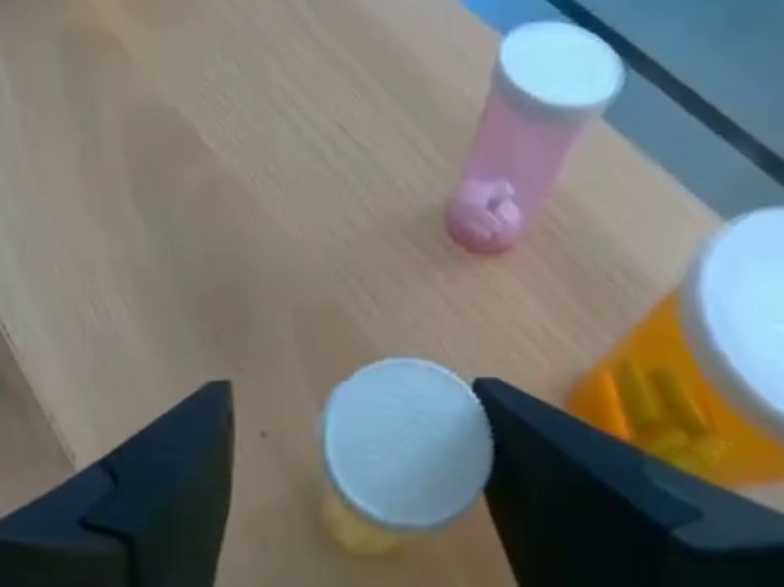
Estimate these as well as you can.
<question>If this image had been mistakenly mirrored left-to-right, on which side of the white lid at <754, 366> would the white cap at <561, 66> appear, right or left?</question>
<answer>Right.</answer>
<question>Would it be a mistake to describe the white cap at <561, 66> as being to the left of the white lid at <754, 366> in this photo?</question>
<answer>No.</answer>
